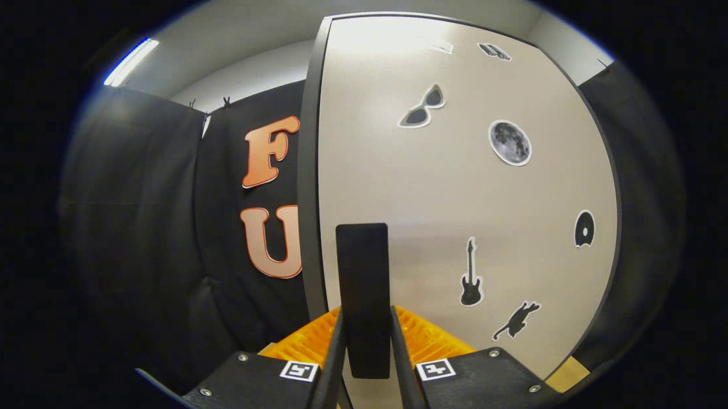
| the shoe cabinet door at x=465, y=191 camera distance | 15.3 cm |
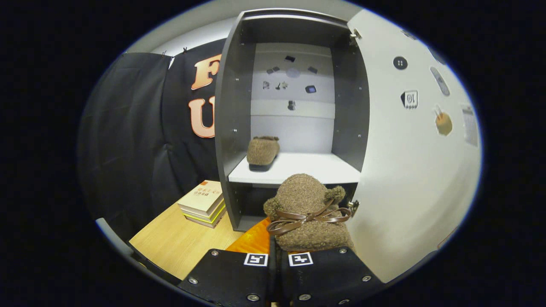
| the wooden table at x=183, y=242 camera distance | 35.3 cm |
